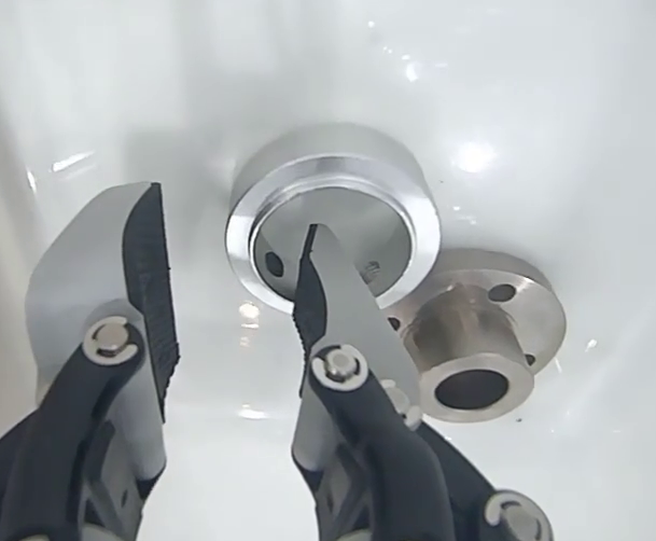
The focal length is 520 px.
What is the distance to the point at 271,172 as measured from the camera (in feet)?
0.38

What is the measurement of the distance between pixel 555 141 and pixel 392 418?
77 mm

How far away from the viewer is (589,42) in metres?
0.11

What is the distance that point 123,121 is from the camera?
4.39 inches

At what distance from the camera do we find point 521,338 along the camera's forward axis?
151 millimetres

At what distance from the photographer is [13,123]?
109mm

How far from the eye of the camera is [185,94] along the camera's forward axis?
109 millimetres

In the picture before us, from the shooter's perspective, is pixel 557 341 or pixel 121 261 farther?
pixel 557 341

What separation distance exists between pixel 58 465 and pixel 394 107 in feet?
0.31

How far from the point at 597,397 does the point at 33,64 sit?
197 millimetres

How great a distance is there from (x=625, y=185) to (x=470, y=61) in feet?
0.17

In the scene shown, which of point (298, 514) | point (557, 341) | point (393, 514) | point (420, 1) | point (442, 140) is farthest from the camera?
point (298, 514)

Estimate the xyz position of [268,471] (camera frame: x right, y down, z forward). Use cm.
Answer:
(-2.4, 8.2, 21.4)

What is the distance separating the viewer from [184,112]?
0.11 m

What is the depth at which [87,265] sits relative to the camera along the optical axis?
0.291 feet

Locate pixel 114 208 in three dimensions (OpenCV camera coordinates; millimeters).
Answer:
(-44, -13, 102)

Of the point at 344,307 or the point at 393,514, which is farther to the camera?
the point at 344,307

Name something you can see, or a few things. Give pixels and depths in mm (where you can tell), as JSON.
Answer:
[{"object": "silver ring", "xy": [353, 179]}, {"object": "flanged bushing", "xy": [499, 320], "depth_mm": 142}]
